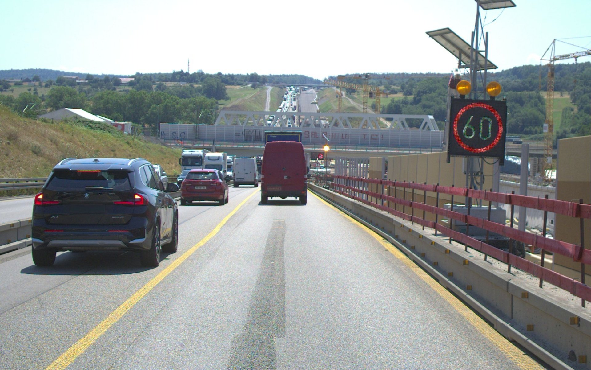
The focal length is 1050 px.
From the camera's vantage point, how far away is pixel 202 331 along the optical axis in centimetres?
975

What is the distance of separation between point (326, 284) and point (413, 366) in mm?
5655

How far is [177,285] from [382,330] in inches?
157

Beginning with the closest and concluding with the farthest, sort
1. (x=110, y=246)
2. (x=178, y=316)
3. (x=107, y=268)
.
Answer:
(x=178, y=316) < (x=110, y=246) < (x=107, y=268)

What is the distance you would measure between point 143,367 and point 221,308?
3351mm

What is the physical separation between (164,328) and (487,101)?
55.3 feet

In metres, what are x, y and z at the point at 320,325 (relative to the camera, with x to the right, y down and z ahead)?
(0.26, 1.36, 10.07)

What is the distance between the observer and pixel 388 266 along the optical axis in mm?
16126

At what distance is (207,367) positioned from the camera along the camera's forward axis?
316 inches

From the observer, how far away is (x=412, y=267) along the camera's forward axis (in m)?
16.1

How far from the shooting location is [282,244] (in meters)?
20.5

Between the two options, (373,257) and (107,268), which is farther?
(373,257)

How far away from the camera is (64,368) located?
7.85 meters

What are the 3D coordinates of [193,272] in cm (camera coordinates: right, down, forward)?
(-142, 128, 1500)

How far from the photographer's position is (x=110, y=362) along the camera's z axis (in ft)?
26.6

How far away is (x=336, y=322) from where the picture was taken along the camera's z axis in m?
10.3

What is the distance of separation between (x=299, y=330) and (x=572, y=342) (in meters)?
2.85

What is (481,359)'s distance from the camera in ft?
27.8

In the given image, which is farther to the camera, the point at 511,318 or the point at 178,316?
the point at 178,316

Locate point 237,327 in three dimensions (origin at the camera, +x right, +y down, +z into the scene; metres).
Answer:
(-0.53, 1.36, 9.86)

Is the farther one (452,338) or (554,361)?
(452,338)

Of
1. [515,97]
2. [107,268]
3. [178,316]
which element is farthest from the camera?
[515,97]

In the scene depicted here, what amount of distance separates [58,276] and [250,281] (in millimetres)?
2704
